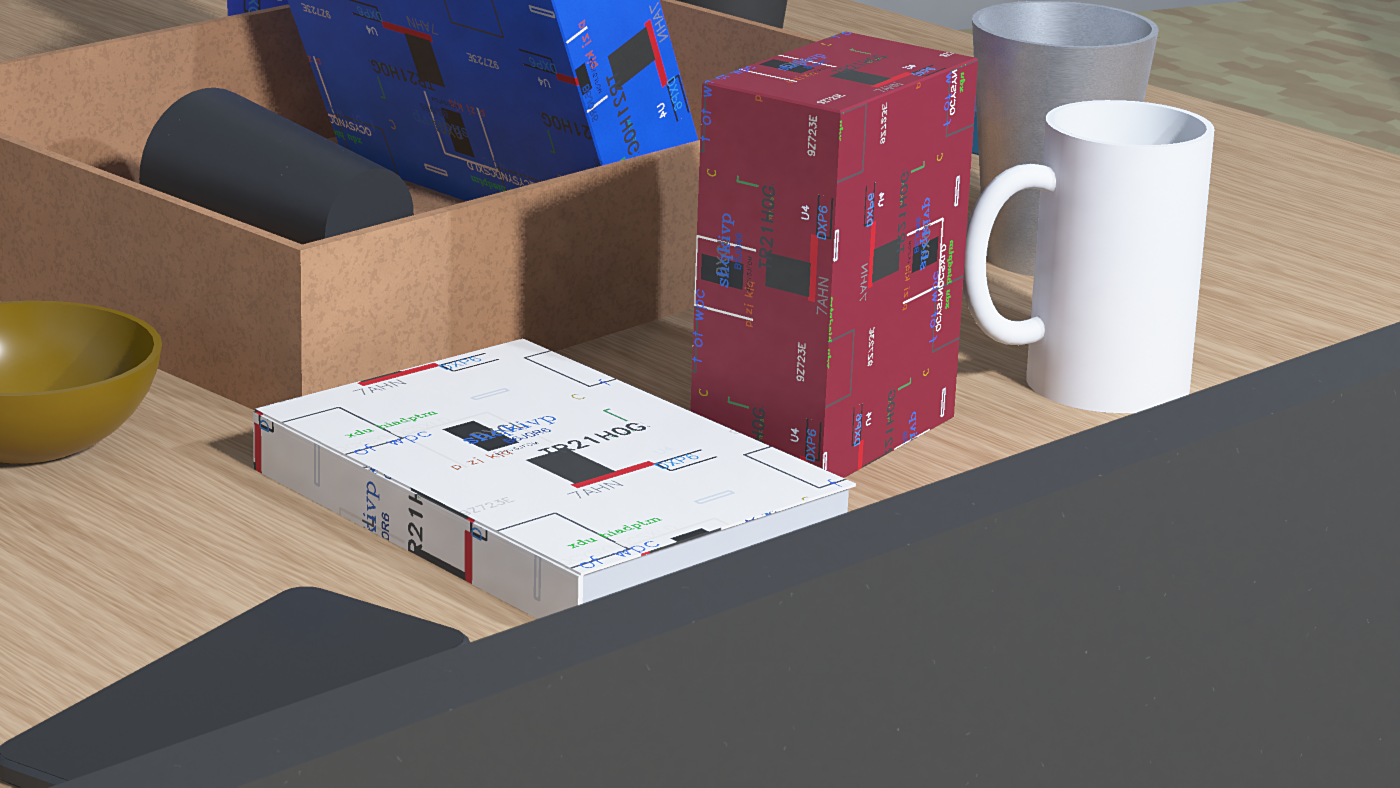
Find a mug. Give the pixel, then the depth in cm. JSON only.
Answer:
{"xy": [1106, 254], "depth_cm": 131.2}

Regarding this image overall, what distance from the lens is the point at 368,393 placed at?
1257 millimetres

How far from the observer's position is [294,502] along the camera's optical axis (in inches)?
47.93

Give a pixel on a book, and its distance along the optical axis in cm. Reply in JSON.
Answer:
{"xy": [537, 474], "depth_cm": 118.6}

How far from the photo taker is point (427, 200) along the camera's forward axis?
1.561 m

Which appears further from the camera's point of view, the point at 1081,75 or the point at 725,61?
the point at 725,61

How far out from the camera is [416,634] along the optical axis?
3.590 feet

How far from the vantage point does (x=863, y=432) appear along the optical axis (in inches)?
49.67

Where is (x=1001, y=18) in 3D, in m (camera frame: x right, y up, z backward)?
(0.140, 0.174, -1.510)

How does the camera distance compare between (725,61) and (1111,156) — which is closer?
(1111,156)

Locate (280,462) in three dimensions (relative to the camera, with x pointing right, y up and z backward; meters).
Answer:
(-0.159, -0.026, -1.231)

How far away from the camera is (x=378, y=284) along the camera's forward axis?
1.294 m

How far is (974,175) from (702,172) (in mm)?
430

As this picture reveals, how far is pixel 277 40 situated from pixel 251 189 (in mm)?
215

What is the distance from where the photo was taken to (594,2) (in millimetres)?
1429

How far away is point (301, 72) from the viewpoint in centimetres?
162.7

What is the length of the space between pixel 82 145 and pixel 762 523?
51.6 cm

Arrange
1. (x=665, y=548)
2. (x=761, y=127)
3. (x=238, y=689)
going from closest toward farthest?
(x=238, y=689)
(x=665, y=548)
(x=761, y=127)

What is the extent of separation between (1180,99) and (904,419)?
1.841ft
